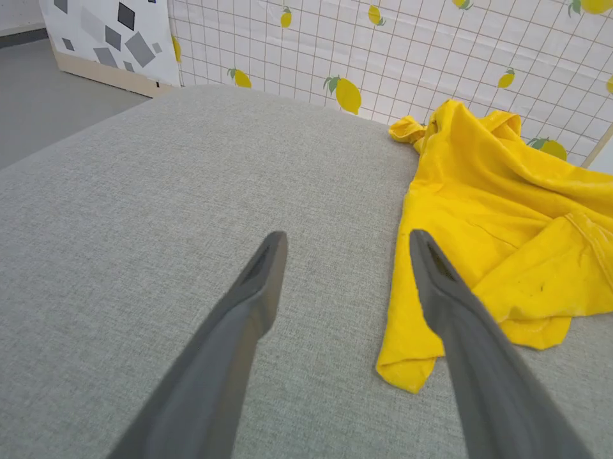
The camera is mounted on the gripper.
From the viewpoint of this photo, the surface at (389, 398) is 0.155 m away.
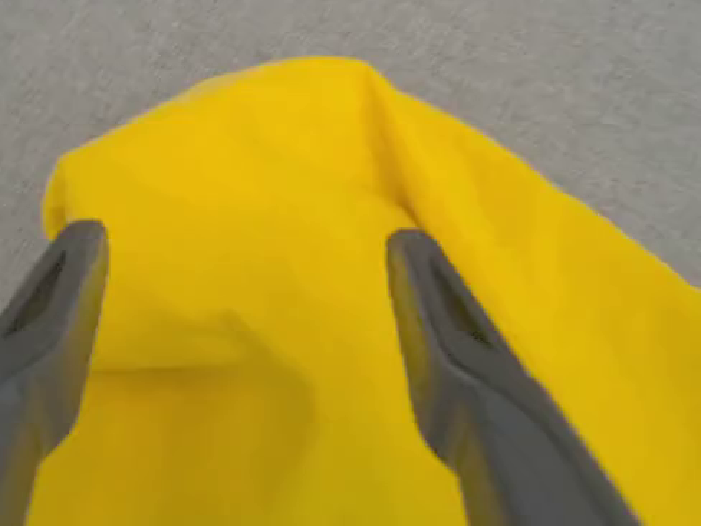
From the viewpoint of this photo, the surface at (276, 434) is 0.170 m away.
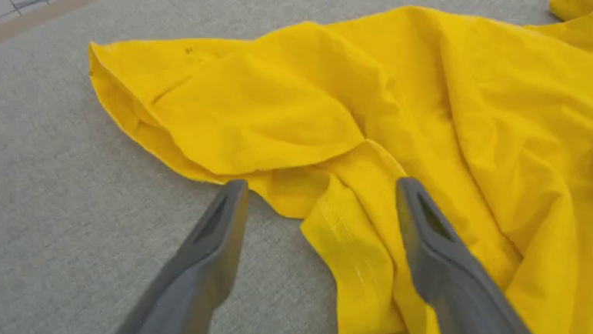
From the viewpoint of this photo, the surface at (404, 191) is 0.099 m away.
